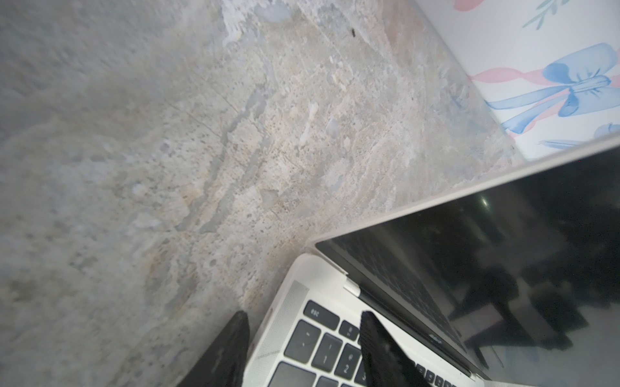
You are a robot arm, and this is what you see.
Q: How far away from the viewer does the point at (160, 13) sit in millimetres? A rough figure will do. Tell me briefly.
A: About 82 millimetres.
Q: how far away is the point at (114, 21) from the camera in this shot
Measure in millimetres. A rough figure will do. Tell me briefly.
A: 75 millimetres or so.
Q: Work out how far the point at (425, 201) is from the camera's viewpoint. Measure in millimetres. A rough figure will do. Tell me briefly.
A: 72 millimetres.
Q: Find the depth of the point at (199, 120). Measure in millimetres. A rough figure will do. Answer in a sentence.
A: I'd estimate 89 millimetres.
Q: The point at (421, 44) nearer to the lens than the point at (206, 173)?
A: No
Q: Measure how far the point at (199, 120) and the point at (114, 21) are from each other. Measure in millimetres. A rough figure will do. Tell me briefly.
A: Roughly 38 millimetres in a straight line.
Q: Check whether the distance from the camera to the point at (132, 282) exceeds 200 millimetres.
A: No
